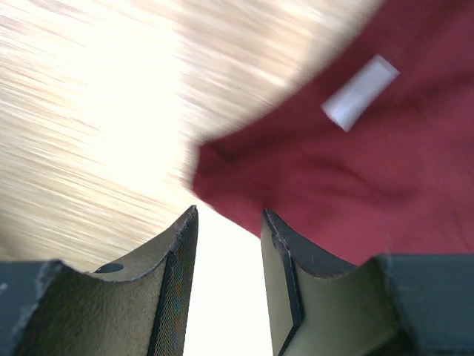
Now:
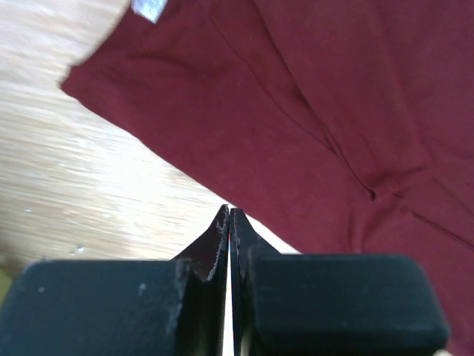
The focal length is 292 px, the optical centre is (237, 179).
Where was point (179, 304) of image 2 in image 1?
on the gripper
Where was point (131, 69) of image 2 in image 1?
[285, 166]
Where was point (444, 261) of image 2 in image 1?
out of view
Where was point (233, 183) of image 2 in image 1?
hidden
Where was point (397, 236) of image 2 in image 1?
out of view
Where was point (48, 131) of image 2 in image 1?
[145, 205]
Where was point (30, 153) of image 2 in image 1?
[117, 223]
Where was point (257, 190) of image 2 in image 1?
hidden
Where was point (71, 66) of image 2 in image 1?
[199, 145]
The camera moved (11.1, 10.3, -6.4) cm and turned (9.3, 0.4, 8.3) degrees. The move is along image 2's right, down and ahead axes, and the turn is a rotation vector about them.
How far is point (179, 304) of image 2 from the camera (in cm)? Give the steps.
Same point in image 1: it moves with the camera, so can't triangulate
Estimated depth ≈ 3.4 cm
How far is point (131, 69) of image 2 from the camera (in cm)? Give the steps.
Same point in image 1: (285, 166)
Lens distortion: small
Corrected for the turn = (285, 166) rotated by (-9.3, -0.4, -8.3) degrees = (284, 207)
Shift in x = 284 - 131 = 153 px
Pixels from centre = 284 - 237 = 47 px
Depth = (focal length * move right - pixels from centre * move ahead) / shift = (292 * 11.1 - 47 * (-6.4)) / 153 = (3241.2 - (-300.8)) / 153 = 3542 / 153 = 23.2 cm
